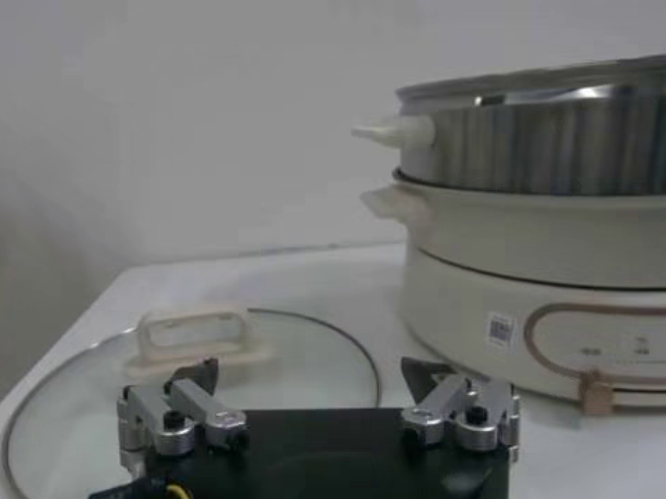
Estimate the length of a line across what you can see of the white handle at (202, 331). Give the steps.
Real size: about 8.7 cm
Opposite edges: (138, 340), (251, 325)
Size in pixels = sqrt((251 - 138)^2 + (340 - 325)^2) = 114 px
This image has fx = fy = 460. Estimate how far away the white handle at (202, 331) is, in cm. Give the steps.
Depth = focal length * real size / size in pixels = 460 * 8.7 / 114 = 35.1 cm
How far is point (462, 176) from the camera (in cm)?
31.1
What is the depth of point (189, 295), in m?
0.583
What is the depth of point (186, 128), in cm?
67.3
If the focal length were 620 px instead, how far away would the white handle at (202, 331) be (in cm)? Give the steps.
Depth = focal length * real size / size in pixels = 620 * 8.7 / 114 = 47.3 cm
